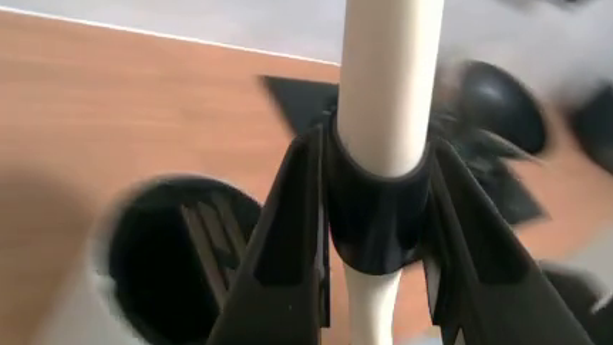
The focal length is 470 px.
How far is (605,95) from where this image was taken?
1.608m

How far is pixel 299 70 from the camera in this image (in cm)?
98.4

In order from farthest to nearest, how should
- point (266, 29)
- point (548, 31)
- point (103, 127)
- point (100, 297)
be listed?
point (548, 31)
point (266, 29)
point (103, 127)
point (100, 297)

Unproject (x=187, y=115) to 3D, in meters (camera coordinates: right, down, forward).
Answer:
(-0.175, -0.084, 0.692)

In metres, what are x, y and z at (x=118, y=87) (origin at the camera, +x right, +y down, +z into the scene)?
(-0.255, -0.117, 0.644)

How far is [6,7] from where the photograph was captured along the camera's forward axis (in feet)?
2.065

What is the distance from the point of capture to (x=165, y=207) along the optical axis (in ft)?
1.031

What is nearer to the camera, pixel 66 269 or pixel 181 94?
pixel 66 269

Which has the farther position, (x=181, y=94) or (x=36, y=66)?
(x=181, y=94)

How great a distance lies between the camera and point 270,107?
0.834 meters

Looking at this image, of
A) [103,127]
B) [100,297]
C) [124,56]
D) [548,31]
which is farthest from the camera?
[548,31]

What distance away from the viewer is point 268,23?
0.899 metres

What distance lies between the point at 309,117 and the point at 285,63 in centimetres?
16.2

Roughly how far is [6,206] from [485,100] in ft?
3.690

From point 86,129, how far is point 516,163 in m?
1.016

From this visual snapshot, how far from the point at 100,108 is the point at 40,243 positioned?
0.211 m

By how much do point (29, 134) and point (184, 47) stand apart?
34.2 cm

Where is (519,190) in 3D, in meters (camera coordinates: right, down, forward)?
(0.519, 0.045, 1.090)

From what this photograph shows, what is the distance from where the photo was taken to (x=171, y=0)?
0.754 m

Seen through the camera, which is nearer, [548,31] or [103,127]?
[103,127]

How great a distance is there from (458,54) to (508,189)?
0.392 m

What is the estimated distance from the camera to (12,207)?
0.461m

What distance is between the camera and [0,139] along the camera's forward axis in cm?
50.0
